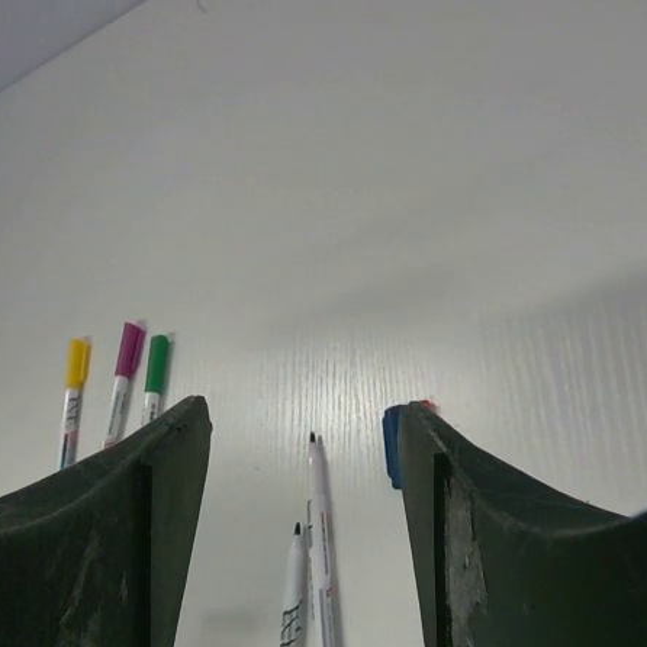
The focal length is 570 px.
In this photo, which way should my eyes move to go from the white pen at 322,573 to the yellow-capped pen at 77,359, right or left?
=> left
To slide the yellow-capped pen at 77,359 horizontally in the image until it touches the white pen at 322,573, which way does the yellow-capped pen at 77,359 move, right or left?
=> right
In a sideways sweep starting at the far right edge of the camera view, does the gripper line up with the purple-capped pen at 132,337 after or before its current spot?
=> after
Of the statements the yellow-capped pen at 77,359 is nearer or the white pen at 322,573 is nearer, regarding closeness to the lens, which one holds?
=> the white pen is nearer
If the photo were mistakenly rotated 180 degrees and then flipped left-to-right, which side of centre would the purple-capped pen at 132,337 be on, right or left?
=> left
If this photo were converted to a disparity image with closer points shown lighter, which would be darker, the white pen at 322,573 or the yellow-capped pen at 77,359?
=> the yellow-capped pen
